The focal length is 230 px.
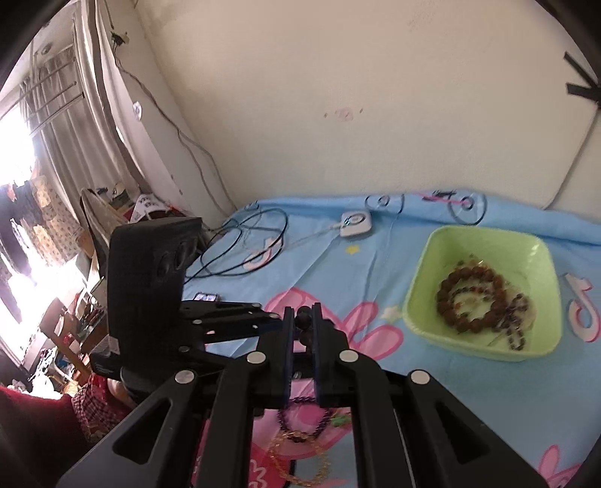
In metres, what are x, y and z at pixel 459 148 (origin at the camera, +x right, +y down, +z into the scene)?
(0.254, -0.174, 0.281)

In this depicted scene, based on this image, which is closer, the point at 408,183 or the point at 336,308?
the point at 336,308

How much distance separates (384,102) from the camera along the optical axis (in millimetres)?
309

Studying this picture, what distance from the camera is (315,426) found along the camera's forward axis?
0.18 m

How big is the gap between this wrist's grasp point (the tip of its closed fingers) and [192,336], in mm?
68

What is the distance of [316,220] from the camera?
521 millimetres

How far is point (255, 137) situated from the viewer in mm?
529

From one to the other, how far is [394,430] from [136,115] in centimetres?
90.0

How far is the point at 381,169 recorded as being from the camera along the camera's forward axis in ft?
1.32

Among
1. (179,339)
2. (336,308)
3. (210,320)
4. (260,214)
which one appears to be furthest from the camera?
(260,214)

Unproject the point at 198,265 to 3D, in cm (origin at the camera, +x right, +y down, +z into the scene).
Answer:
(-29.4, 2.8, 60.9)

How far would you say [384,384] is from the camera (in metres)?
0.06

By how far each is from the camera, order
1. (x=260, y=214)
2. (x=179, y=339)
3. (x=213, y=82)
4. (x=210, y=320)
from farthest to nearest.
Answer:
(x=260, y=214) → (x=213, y=82) → (x=210, y=320) → (x=179, y=339)

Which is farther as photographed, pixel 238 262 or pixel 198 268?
pixel 198 268

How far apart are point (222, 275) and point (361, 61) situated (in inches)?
20.31

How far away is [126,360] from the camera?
86 millimetres

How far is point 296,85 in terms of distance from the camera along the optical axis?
1.215ft

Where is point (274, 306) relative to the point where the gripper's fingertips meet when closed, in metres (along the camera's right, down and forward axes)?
(-0.045, 0.042, 0.226)

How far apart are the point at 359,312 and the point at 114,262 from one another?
26.3cm

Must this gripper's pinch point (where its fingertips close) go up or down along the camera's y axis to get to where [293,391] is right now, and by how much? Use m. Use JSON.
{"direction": "down", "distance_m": 0.114}

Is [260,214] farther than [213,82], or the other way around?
[260,214]

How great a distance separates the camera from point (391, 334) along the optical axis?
0.774 ft

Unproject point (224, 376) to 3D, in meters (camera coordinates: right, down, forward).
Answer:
(-0.025, 0.039, 0.065)

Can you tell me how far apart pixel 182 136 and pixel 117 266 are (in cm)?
76.9

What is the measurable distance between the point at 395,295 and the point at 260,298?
0.22m

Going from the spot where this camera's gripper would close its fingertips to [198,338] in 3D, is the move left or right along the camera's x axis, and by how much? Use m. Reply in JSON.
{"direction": "left", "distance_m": 0.063}

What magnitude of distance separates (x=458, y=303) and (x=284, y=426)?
0.762ft
